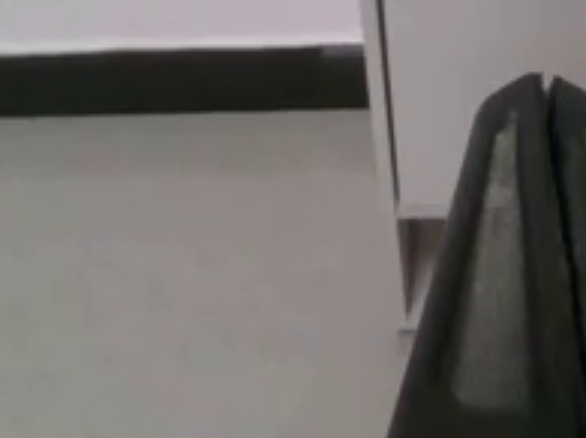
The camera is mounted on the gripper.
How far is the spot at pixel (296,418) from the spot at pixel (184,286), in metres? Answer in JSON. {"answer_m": 0.131}
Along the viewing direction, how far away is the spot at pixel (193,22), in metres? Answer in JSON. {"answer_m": 0.762}
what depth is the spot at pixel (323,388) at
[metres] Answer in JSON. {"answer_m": 0.645}
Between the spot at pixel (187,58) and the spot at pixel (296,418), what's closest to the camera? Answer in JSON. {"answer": "spot at pixel (296,418)"}
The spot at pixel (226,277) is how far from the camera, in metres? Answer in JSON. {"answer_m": 0.708}
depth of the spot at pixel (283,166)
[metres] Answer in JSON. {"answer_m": 0.760}
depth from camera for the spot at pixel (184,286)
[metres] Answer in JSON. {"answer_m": 0.708}
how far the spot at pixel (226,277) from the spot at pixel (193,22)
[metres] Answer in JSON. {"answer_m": 0.199}
